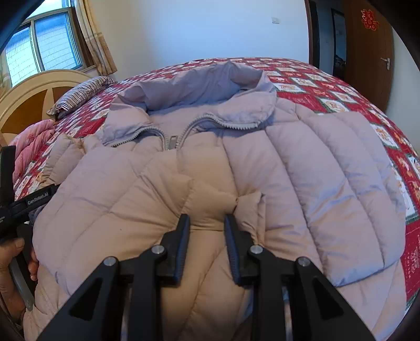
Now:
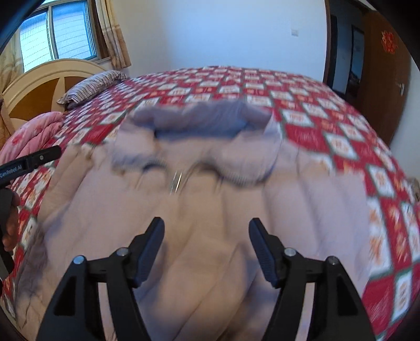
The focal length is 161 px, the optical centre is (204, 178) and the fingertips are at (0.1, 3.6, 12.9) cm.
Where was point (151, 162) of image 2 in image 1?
[144, 130]
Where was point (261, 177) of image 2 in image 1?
[262, 124]
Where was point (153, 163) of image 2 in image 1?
[146, 130]
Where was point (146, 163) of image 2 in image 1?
[139, 131]
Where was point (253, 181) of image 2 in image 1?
[255, 129]
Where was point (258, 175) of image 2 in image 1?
[259, 122]
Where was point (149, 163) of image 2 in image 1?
[142, 130]
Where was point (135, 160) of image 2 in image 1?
[127, 132]
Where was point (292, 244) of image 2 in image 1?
[312, 179]
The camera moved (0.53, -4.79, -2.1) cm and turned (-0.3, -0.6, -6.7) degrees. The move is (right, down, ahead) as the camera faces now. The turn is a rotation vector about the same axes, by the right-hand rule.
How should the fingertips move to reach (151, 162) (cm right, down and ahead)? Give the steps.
Same point in image 1: (144, 130)
Lens distortion: too large to triangulate
Estimated depth ≈ 22.7 cm
Right of the camera ≈ -7.8 cm
Down from the camera ≈ -2.3 cm
Offset = (right, down, depth) - fingertips = (-7.8, -2.3, 22.7) - (0.1, 3.6, 12.9) = (-7.9, -5.9, 9.8) cm
Between the fingers? no
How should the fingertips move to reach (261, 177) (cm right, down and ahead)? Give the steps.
Same point in image 1: (262, 124)
Lens distortion: small
Corrected for the turn = (262, 124) rotated by (0.3, 0.6, 6.7) degrees = (270, 130)
Disparity in y = 130 - 177 = -47 px
Pixels from centre = 130 - 178 = -48 px
Depth = (focal length × move down - pixels from centre × move ahead) / disparity = (161 × (-4.79) - (-48) × (-2.1)) / (-47) = (-771.19 - 100.8) / (-47) = -871.99 / (-47) = 18.6 cm
Right of the camera ≈ 6.8 cm
Down from the camera ≈ -0.2 cm
Offset = (right, down, depth) - fingertips = (6.8, -0.2, 18.6) - (0.1, 3.6, 12.9) = (6.7, -3.8, 5.7) cm
Between the fingers? no
